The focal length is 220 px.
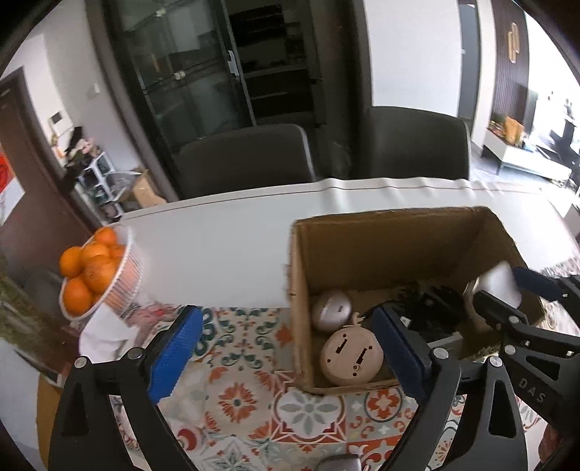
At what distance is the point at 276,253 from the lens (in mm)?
388

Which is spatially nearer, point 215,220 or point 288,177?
point 215,220

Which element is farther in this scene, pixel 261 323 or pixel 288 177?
pixel 288 177

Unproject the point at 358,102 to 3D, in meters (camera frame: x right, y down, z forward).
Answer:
(0.421, -0.854, 1.073)

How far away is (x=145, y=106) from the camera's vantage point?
1072 mm

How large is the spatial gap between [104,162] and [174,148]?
0.617 metres

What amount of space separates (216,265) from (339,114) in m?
1.366

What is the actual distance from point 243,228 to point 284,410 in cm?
33.8

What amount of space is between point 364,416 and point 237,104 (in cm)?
148.7

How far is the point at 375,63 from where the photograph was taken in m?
0.811

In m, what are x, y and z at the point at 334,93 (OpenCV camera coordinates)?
(0.300, -0.985, 1.170)

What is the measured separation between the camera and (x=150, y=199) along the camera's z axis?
58.42 inches

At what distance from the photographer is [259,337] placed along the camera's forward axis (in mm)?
296

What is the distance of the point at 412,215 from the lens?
19.6 centimetres

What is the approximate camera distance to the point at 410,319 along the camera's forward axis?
25.0cm

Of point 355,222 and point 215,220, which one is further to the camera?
point 215,220

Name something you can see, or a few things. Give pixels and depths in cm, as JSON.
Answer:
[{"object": "patterned tile-print tablecloth", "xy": [250, 395], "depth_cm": 24.3}, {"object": "open brown cardboard box", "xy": [395, 246], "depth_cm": 23.0}]

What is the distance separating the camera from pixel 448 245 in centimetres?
22.5
